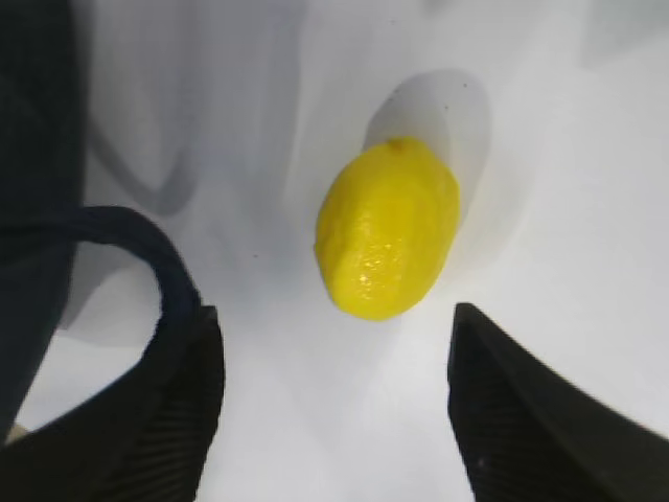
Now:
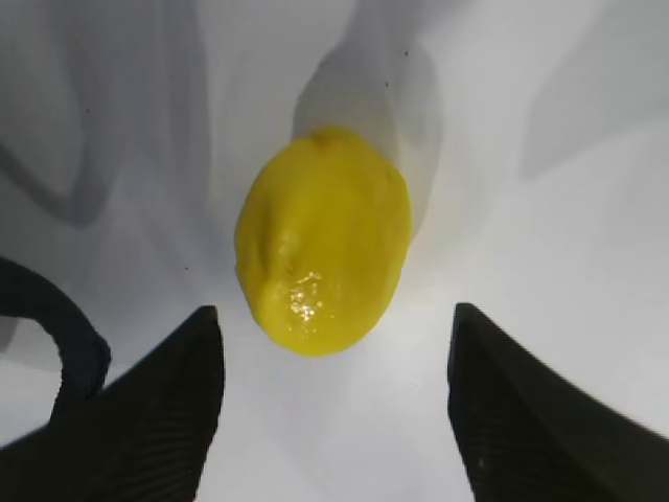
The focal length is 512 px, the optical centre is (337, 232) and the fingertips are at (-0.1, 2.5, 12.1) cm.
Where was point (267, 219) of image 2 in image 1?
[352, 202]
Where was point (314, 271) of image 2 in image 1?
[386, 244]
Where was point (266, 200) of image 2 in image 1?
[352, 188]
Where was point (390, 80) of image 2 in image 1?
[450, 104]
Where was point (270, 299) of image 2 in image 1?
[344, 267]
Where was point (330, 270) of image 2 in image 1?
[398, 244]
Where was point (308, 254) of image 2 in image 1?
[382, 231]
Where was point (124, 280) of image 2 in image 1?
[199, 265]
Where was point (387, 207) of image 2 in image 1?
[443, 200]
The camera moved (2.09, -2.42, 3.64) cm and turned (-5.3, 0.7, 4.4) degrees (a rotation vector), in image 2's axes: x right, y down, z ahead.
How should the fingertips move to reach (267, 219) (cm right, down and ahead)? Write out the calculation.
Same point in image 1: (352, 202)
Lens distortion: small
With the camera's turn undone = (352, 202) rotated by (5.3, -0.7, -4.4) degrees = (342, 153)
Parallax in x = 342 - 267 = 75 px
Pixels from centre = 342 - 337 = 5 px
Depth = (focal length * move right - pixels from centre * move ahead) / parallax = (512 * 2.09 - 5 * 3.64) / 75 = (1070.08 - 18.2) / 75 = 1051.88 / 75 = 14.0 cm
Right of the camera = (x - centre x) * depth / focal length = (267 - 337) * 14.0 / 512 = -1.9 cm
Down from the camera = (y - centre y) * depth / focal length = (219 - 232) * 14.0 / 512 = -0.4 cm
Offset = (right, down, depth) - fingertips = (-1.9, -0.4, 14.0) - (-0.1, 2.5, 12.1) = (-1.8, -2.9, 1.9) cm
Would the fingertips close on that exact spot? no
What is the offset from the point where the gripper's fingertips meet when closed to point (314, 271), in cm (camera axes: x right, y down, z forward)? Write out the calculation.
Same point in image 1: (386, 244)
Lens distortion: small
With the camera's turn undone = (386, 244) rotated by (5.3, -0.7, -4.4) degrees = (379, 193)
Parallax in y = 193 - 271 = -78 px
Pixels from centre = 193 - 232 = -39 px
Depth = (focal length * move down - pixels from centre * move ahead) / parallax = (512 * (-2.42) - (-39) * 3.64) / (-78) = (-1239.04 - (-141.96)) / (-78) = -1097.08 / (-78) = 14.1 cm
Right of the camera = (x - centre x) * depth / focal length = (314 - 337) * 14.1 / 512 = -0.6 cm
Down from the camera = (y - centre y) * depth / focal length = (271 - 232) * 14.1 / 512 = 1.1 cm
Offset = (right, down, depth) - fingertips = (-0.6, 1.1, 14.1) - (-0.1, 2.5, 12.1) = (-0.5, -1.4, 2.0) cm
Would the fingertips close on that exact spot? no
